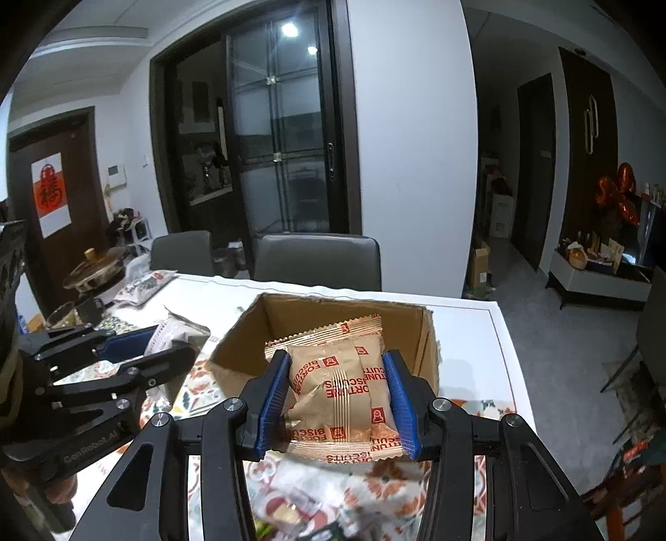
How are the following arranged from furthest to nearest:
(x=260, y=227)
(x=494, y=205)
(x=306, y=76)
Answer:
(x=494, y=205) > (x=260, y=227) > (x=306, y=76)

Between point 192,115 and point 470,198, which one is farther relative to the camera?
point 192,115

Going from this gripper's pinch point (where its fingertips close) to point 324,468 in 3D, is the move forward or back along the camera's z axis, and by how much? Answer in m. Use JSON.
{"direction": "forward", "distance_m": 0.141}

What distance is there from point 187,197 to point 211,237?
1.37 meters

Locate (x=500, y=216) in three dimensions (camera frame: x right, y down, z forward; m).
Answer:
(2.138, -0.914, 2.765)

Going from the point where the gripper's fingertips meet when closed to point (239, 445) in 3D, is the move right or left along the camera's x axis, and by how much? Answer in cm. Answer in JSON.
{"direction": "left", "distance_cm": 2.9}

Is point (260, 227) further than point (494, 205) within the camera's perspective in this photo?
No

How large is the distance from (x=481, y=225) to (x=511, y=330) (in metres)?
2.07

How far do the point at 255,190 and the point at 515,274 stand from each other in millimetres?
2422

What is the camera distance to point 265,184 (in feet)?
4.87

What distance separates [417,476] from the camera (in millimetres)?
246

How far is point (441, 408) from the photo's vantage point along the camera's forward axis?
0.07 meters

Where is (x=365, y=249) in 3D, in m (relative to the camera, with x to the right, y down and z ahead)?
(0.074, -0.098, 0.664)

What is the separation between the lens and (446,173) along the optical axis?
1.09m

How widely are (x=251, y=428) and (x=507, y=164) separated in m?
3.78

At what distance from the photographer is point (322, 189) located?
141.1 centimetres

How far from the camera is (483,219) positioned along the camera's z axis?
296.8cm

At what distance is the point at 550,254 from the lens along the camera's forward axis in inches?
70.69

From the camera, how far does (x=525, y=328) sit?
56.67 inches

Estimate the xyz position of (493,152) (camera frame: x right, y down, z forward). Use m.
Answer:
(2.244, -1.918, 2.810)

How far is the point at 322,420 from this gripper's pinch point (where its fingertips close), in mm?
44

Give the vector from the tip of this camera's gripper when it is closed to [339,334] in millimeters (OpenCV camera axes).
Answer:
(0, -12, 0)

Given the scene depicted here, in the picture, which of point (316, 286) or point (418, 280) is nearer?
point (316, 286)

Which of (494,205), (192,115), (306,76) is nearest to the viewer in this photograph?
(306,76)

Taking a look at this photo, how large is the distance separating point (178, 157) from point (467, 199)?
2.11 metres

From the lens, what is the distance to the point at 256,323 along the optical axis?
1.128ft

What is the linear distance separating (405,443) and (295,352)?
6.6 cm
